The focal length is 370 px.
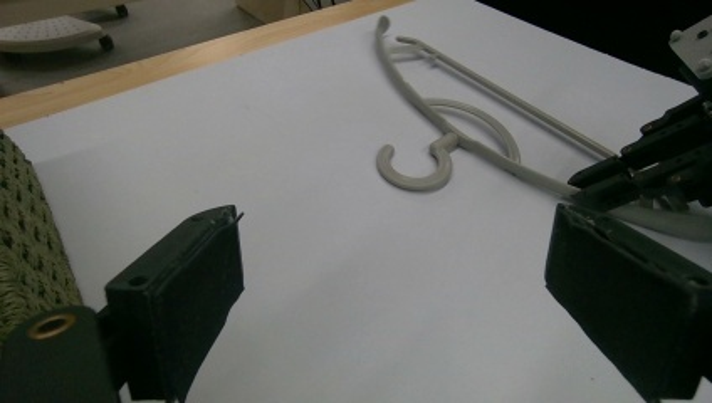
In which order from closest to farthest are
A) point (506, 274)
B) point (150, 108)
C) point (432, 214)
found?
point (506, 274), point (432, 214), point (150, 108)

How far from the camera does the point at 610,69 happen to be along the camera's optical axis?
1.498 feet

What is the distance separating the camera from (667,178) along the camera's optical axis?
241 millimetres

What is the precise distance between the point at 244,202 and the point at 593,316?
0.245 m

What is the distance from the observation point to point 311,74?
41.0 centimetres

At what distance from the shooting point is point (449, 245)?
0.264 m

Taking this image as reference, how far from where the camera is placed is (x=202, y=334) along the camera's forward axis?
77 mm

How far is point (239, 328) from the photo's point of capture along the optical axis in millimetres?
215

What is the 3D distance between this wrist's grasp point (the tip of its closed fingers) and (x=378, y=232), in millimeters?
156

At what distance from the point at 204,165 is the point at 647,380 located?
0.305 m

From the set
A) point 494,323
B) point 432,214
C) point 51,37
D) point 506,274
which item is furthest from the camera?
point 51,37

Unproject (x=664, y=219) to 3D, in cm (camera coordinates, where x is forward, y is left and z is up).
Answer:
(28.0, -23.8, -1.4)

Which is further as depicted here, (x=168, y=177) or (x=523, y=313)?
(x=168, y=177)

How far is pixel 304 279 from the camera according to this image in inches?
9.42

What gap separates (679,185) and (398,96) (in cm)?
24.8

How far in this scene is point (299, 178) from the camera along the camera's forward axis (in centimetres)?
30.0

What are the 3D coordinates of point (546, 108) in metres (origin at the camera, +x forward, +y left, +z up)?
(0.394, -0.206, 0.101)

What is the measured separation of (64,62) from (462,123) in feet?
5.802

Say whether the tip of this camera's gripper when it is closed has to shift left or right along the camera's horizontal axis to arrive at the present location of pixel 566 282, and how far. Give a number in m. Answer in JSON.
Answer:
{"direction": "right", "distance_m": 0.040}

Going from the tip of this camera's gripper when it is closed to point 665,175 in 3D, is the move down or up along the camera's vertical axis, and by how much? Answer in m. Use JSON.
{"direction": "up", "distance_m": 0.025}

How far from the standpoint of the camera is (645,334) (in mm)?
66

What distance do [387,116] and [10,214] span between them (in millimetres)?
290

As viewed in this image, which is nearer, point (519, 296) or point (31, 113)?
point (519, 296)

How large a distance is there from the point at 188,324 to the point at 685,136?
1.077ft

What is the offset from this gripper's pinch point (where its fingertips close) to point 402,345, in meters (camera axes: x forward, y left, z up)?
(0.101, -0.017, -0.078)

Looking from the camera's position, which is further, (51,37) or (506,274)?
(51,37)

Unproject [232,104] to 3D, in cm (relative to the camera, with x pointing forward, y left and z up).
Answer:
(36.2, 12.4, 9.6)
